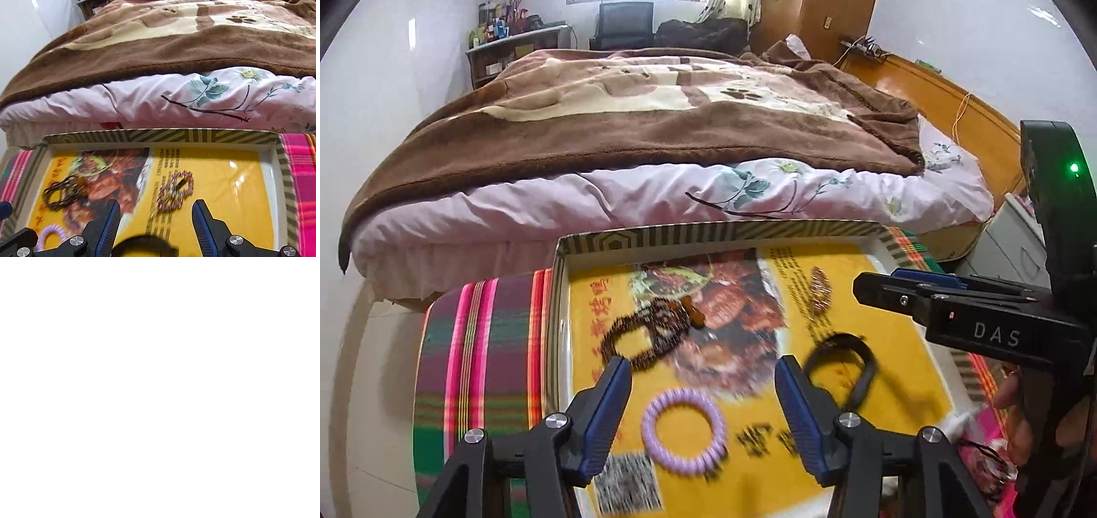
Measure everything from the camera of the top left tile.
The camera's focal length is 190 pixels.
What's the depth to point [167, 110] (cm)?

41 cm, roughly.

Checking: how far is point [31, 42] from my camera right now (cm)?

Depth: 127 cm.

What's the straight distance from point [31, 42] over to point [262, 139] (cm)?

Around 183 cm, point to point.

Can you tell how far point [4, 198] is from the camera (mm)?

It's roughly 236 mm from the lens.

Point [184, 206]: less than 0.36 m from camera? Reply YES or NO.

YES

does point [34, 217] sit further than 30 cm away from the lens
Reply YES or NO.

NO

